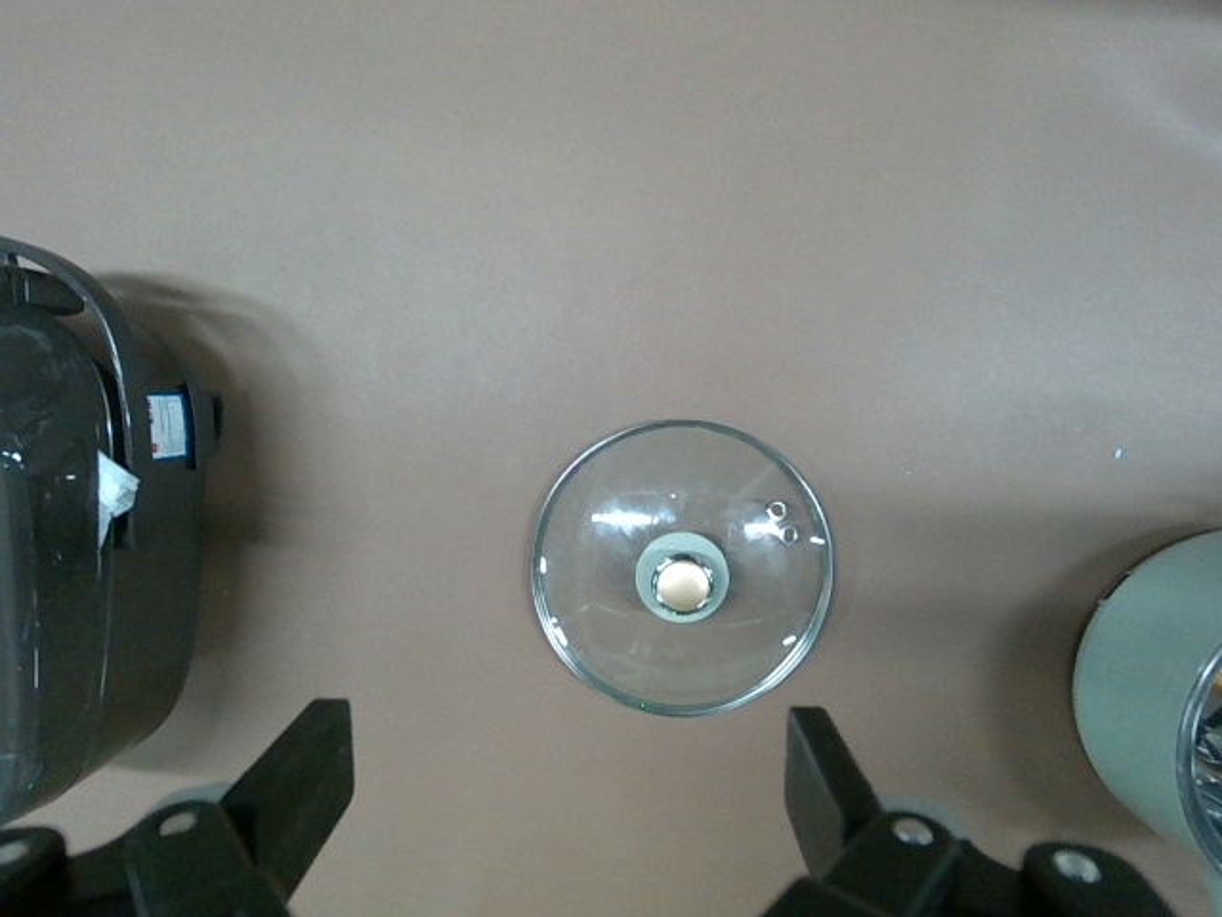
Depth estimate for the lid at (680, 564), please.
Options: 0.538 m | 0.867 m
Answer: 0.538 m
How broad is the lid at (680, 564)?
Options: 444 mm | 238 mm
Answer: 238 mm
